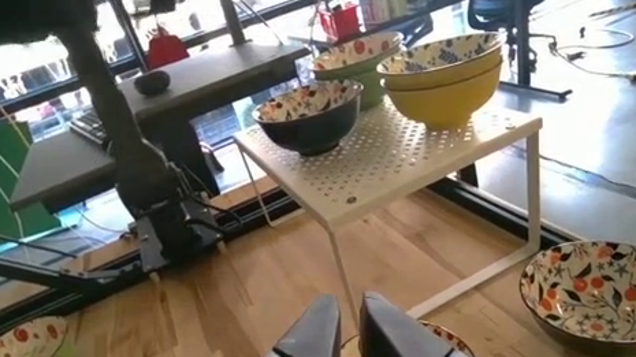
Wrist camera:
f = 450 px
Query: Left or right: which lateral move takes the gripper away from the mini bowl at (307,118)? Format: JSON
Result: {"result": "right"}
Query: Against the mini bowl at (307,118), is the glossy round yellow-patterned bowl at (441,106) positioned right or left in this shot? Format: JSON
Result: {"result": "right"}
Query: Considering only down and up in the image, which one backs the gripper off from the glossy round yellow-patterned bowl at (441,106)? Format: JSON
Result: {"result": "down"}
